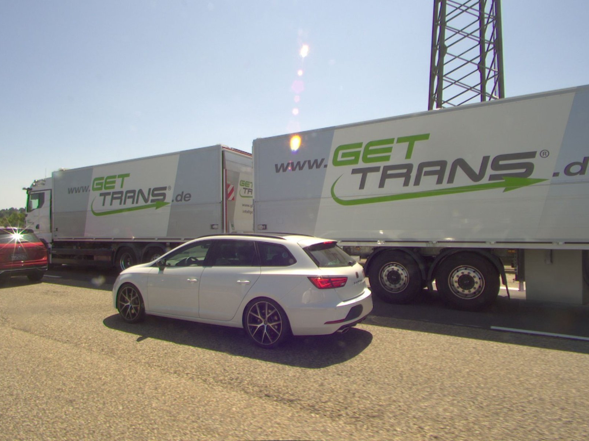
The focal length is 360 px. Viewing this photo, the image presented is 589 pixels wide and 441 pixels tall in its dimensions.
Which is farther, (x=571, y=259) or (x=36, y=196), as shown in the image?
(x=36, y=196)

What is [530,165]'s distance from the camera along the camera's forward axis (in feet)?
20.4

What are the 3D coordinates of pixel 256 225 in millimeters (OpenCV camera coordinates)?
(-929, 111, 8794)

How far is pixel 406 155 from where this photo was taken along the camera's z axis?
7.17 m

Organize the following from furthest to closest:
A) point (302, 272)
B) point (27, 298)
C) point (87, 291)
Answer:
point (87, 291)
point (27, 298)
point (302, 272)

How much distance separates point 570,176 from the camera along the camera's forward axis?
5.95m

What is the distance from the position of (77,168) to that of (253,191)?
7588 millimetres

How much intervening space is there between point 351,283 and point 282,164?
439 cm

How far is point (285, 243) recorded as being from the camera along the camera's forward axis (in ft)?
15.7

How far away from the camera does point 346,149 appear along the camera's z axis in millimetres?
7799

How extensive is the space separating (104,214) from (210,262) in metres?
8.27

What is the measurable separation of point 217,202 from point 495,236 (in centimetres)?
617

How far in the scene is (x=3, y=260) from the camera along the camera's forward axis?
9.48 meters

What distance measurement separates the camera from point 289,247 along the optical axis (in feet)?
15.5

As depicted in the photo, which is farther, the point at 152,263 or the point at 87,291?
the point at 87,291

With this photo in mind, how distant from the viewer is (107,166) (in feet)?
38.6

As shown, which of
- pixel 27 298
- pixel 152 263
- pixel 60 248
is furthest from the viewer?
pixel 60 248

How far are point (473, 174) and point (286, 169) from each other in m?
3.81

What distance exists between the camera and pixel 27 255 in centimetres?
998

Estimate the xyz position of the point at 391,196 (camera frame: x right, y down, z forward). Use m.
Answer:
(1.93, -0.46, 7.29)

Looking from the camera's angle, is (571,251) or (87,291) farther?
(87,291)

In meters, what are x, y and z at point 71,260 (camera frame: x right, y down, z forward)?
(-7.99, 1.40, 12.63)

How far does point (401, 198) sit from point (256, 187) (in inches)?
137
